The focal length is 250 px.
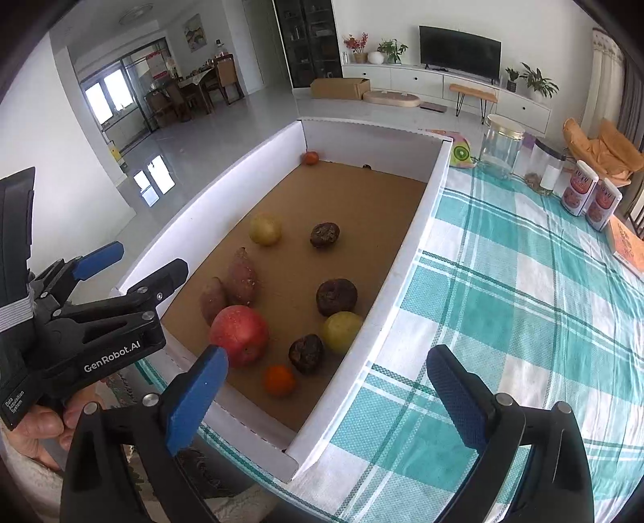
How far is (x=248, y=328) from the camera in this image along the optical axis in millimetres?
232

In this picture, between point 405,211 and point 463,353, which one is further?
point 405,211

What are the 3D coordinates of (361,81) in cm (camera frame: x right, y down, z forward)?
(37.9, -209.7, 203.0)

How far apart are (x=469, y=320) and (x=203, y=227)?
393mm

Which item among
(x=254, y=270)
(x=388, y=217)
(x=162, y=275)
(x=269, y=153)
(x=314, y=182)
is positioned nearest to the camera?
(x=162, y=275)

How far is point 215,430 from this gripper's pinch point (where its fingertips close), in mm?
112

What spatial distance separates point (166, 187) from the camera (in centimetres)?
181.9

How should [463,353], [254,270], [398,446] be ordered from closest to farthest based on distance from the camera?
[398,446]
[463,353]
[254,270]

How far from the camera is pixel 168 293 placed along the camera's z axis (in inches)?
5.23

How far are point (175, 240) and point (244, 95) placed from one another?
14.330ft

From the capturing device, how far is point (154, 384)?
0.251 metres

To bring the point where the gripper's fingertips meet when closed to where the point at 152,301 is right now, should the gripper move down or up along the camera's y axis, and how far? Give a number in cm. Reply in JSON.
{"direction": "up", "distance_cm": 2.2}

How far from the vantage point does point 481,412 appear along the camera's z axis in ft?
0.201

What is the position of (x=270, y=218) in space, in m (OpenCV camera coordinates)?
(-0.081, -0.084, 0.344)

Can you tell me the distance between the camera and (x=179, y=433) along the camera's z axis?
6.0cm

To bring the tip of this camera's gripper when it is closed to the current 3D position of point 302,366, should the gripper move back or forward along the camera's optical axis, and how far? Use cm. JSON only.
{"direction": "forward", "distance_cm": 11.4}

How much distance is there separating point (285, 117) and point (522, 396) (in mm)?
2757

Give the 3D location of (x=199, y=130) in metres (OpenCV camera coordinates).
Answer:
(-1.705, -1.974, 2.596)

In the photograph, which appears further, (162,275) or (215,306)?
(215,306)

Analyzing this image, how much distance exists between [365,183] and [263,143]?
0.647 feet

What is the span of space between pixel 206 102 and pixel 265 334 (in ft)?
14.172

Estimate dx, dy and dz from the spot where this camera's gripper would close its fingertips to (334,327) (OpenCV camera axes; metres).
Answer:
(0.007, 0.012, 0.107)

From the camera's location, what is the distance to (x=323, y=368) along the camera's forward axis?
255 millimetres

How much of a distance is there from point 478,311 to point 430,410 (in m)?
0.136

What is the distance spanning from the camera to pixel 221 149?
6.572 ft

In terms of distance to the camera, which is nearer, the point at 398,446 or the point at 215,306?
the point at 398,446

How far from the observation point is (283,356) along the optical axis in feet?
0.882
